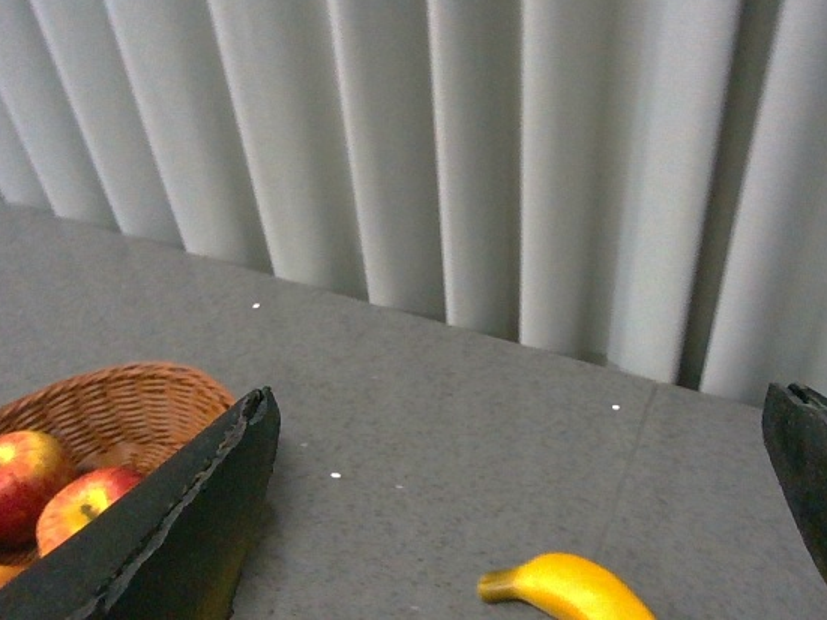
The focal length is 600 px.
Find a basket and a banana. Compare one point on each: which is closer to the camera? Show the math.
Basket: at (129, 416), depth ≈ 50.6 cm
Banana: at (566, 586), depth ≈ 35.6 cm
Compare the depths: 35.6 < 50.6
Closer: banana
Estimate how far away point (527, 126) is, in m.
0.49
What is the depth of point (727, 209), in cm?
46.8
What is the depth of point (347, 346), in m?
0.63
